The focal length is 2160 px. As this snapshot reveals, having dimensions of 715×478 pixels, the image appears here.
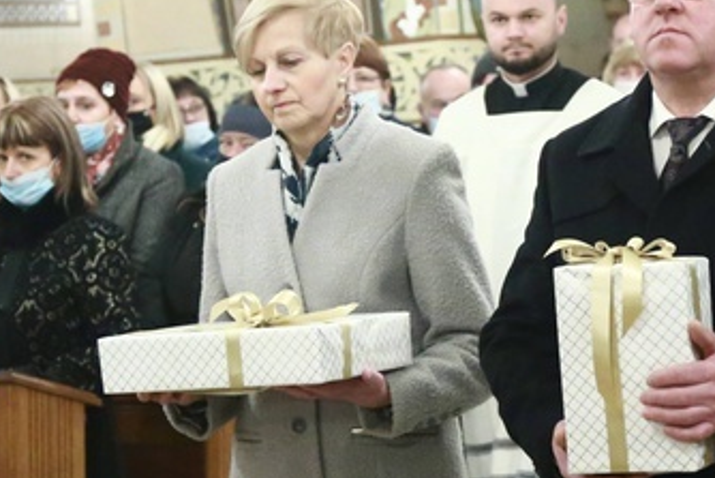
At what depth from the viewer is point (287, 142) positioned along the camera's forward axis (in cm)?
404

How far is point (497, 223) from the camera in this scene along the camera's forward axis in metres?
5.86

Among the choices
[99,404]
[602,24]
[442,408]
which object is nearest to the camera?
[442,408]

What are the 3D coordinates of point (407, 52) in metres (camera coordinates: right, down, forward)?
(0.27, -0.99, 11.51)

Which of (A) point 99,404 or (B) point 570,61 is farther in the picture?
(B) point 570,61

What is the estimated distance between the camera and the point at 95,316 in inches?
206

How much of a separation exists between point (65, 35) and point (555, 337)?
1456 centimetres

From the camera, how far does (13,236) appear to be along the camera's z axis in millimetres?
5522

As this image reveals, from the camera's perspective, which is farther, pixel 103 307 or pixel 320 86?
pixel 103 307

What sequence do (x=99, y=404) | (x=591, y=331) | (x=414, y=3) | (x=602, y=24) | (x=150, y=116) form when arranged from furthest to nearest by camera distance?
(x=602, y=24) > (x=414, y=3) > (x=150, y=116) > (x=99, y=404) > (x=591, y=331)

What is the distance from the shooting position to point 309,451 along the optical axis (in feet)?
12.8

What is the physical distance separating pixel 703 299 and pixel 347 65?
43.2 inches

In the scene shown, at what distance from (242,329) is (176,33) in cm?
948

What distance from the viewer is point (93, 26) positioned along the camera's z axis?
1779cm

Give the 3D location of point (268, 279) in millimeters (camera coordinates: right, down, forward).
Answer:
(-165, 75, 4008)

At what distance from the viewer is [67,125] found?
18.3 feet

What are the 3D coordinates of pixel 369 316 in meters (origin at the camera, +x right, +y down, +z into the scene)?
(0.02, 0.13, 3.74)

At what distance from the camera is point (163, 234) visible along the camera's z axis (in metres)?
6.37

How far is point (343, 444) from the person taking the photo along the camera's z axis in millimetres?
3906

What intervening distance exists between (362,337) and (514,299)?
0.33 m

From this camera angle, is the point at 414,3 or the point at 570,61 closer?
the point at 414,3

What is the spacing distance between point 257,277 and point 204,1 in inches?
365

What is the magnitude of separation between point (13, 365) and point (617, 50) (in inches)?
127
